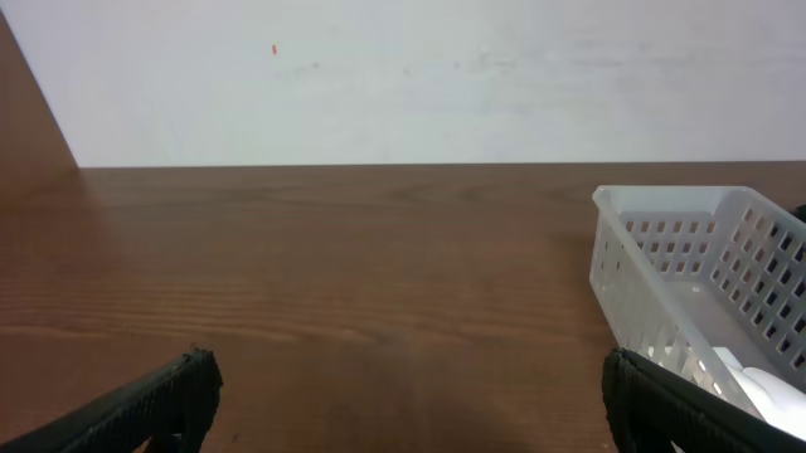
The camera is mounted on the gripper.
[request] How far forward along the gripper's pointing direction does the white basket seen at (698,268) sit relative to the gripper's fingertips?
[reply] ~23.7 cm.
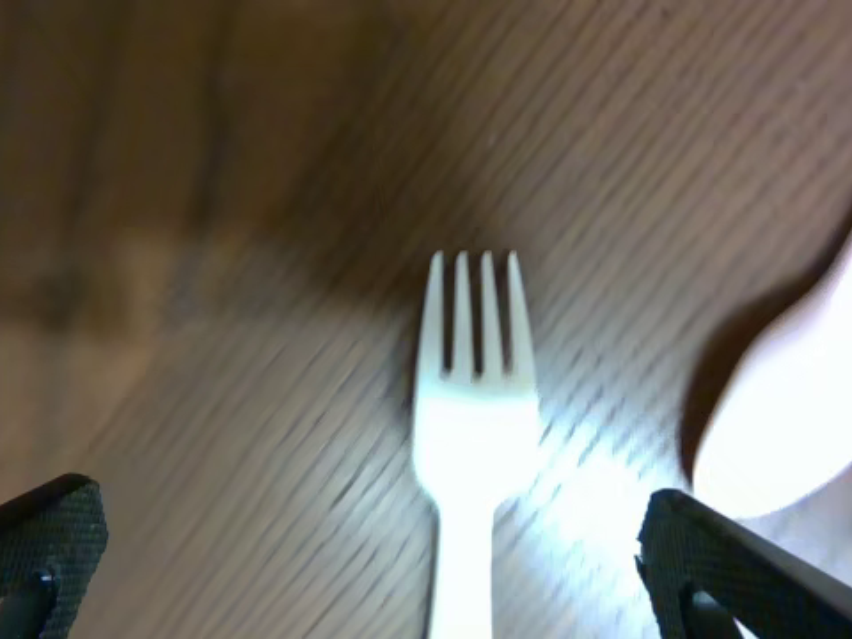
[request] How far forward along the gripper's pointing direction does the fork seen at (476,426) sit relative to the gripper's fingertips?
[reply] ~3.1 cm.
